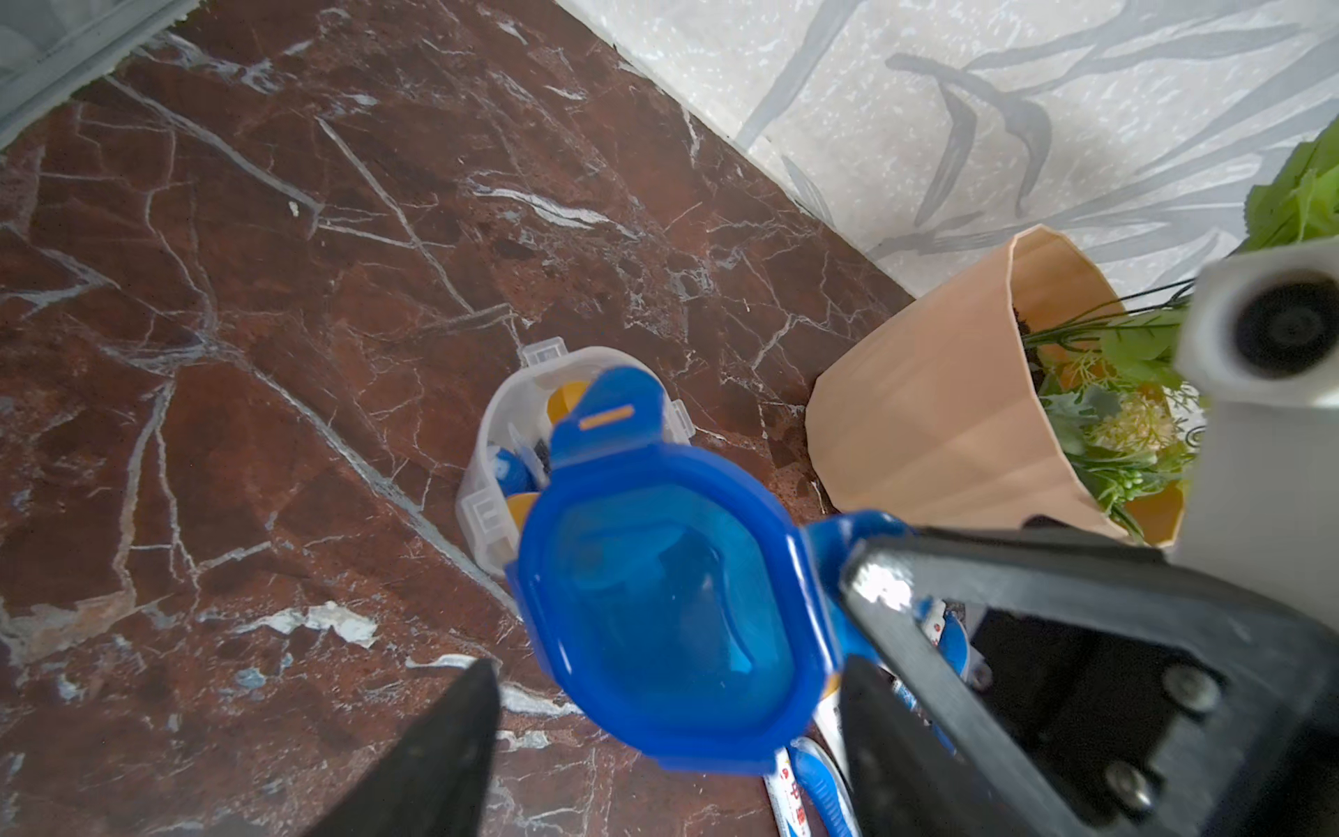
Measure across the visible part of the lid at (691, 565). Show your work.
Actual size ≈ 6.4 cm
Edges: (566, 692), (766, 490)
Apparent size = √((766 − 566)² + (692 − 490)²) = 284 px
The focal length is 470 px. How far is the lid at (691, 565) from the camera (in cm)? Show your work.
Depth = focal length × actual size ÷ apparent size = 470 × 6.4 ÷ 284 = 10.6 cm
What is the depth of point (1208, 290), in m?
0.12
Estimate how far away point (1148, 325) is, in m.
0.27
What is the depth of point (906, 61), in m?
0.42
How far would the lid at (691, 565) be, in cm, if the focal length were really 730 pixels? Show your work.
Depth = focal length × actual size ÷ apparent size = 730 × 6.4 ÷ 284 = 16.5 cm
